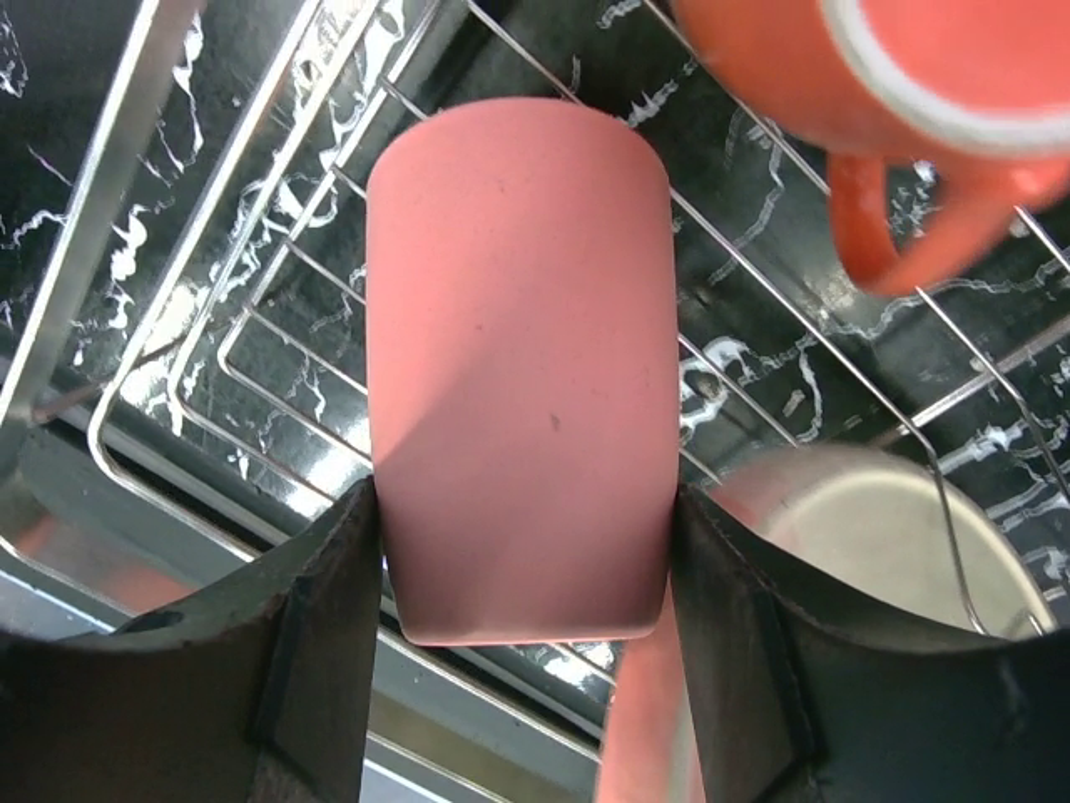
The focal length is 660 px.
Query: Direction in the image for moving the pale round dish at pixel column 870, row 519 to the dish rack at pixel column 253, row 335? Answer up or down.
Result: up
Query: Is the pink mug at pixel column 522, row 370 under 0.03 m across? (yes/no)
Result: no
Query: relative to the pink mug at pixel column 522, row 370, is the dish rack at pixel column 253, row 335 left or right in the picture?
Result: left
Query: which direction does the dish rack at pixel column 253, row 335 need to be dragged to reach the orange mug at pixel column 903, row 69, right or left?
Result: right
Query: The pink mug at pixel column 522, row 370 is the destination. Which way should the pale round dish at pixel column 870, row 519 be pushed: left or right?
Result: left
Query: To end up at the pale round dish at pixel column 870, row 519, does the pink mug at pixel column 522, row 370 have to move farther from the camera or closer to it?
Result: farther
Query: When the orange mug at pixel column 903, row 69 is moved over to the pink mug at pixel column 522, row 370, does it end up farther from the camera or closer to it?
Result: farther
